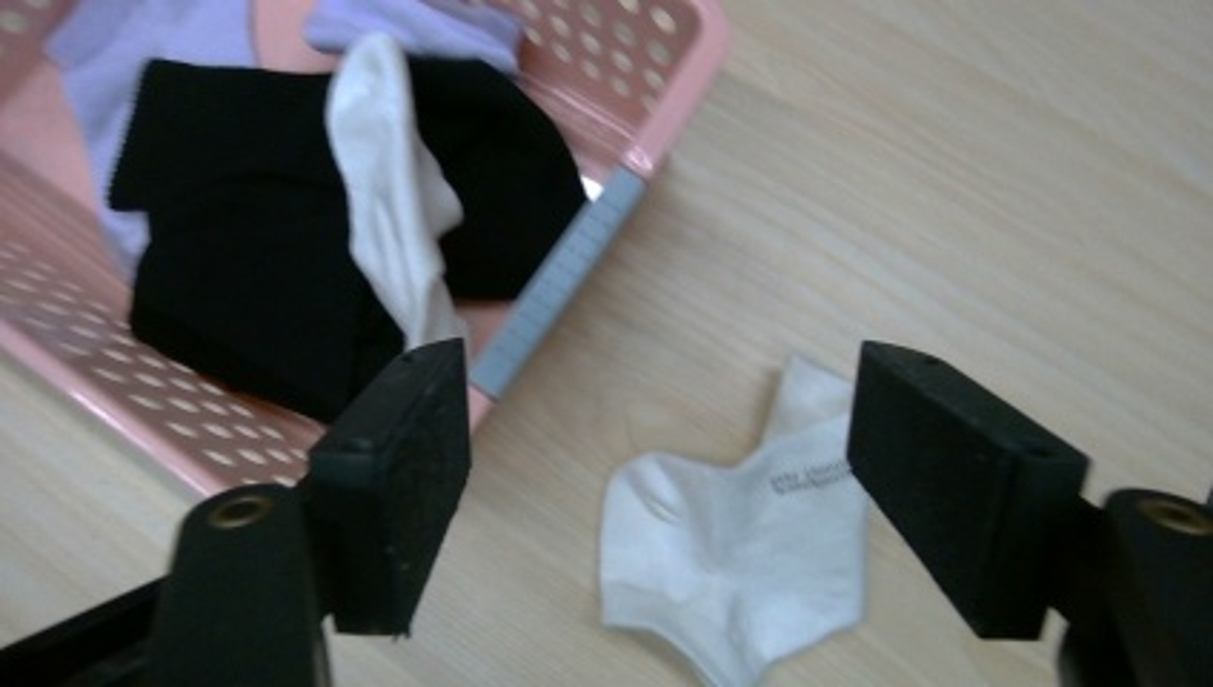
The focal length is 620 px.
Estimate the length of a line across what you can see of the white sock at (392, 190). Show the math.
Real size ~ 3.8 cm
Endpoints: (348, 199), (444, 180)
Size in the image = sqrt((444 - 348)**2 + (199 - 180)**2) = 98 px
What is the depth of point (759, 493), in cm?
24.3
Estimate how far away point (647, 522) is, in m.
0.245
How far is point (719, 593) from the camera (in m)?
0.240
